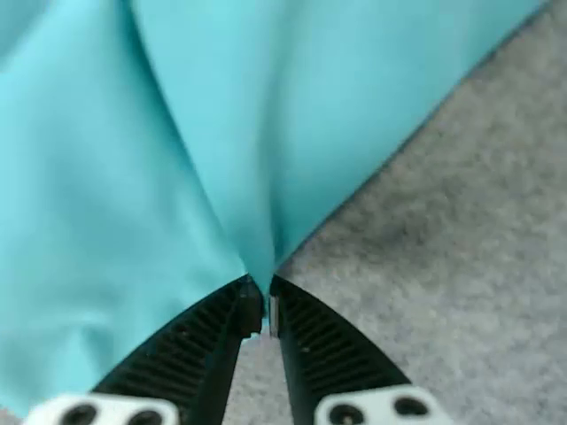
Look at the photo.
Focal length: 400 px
Is the camera closer to point x=458, y=323 than to point x=392, y=138?

no

Please estimate how far point x=438, y=186 lies from point x=234, y=333. Answer in centimetres. A rough figure will do. Just the number.

7

camera to point x=234, y=333 distance pls
Answer in centimetres. A rough figure will do. Just the number.

11

how far away is point x=525, y=74 from the camera in this shot
Answer in centimetres. A rough figure will do. Just the number.

11

